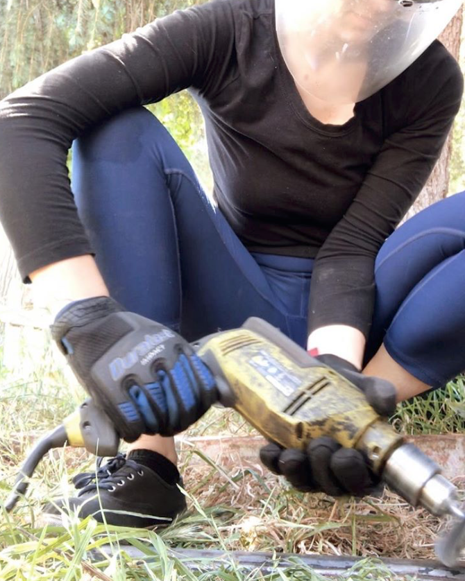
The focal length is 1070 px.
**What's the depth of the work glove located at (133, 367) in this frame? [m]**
1.15 m

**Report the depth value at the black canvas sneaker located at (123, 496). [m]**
1.38 m

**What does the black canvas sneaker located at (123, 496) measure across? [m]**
0.09 m

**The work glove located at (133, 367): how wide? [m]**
0.11 m

